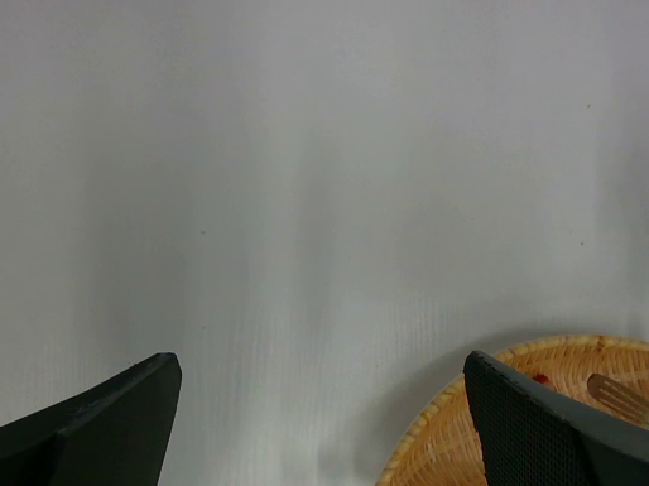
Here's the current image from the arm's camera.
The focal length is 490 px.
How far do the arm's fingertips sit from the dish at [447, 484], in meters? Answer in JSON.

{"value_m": 0.220}

